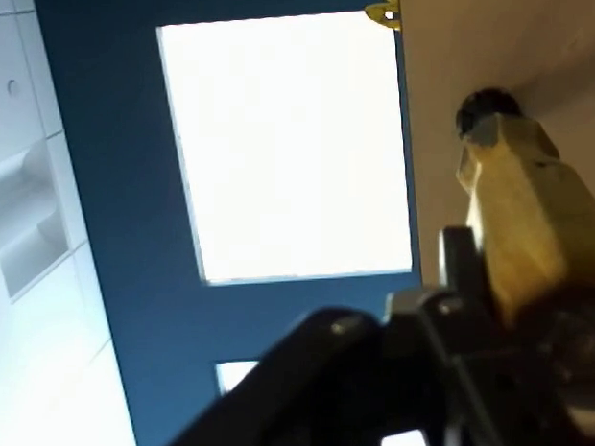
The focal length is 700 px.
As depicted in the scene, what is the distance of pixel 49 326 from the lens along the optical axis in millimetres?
3745

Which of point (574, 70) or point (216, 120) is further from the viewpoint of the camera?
point (216, 120)

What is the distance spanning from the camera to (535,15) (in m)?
0.267

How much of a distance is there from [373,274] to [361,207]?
1.316ft

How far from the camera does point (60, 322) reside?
385.3 cm

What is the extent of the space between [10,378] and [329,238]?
1591 mm

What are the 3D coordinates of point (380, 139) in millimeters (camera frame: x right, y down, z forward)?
(419, -422, 3522)

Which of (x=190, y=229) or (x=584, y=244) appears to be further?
(x=190, y=229)

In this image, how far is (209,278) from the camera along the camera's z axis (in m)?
4.065

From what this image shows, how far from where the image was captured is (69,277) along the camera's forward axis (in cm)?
393.7

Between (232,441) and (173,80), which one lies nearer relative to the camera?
(232,441)

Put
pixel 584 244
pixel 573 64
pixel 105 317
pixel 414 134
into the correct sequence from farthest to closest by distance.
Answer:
pixel 105 317, pixel 414 134, pixel 573 64, pixel 584 244

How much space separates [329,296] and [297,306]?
19.1 cm

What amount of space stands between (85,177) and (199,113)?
747mm

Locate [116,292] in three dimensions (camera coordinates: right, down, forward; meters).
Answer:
(-0.994, 0.384, 4.227)

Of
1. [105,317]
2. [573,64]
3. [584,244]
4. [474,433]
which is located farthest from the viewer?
[105,317]

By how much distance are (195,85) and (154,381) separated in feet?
6.037

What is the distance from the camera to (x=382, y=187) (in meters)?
3.635

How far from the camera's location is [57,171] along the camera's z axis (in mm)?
3791

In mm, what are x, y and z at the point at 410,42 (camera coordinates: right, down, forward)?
(46, -74, 281)

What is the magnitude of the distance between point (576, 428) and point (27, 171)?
12.061ft

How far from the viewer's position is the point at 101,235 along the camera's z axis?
4.096m

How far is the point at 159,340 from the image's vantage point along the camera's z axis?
4296 mm
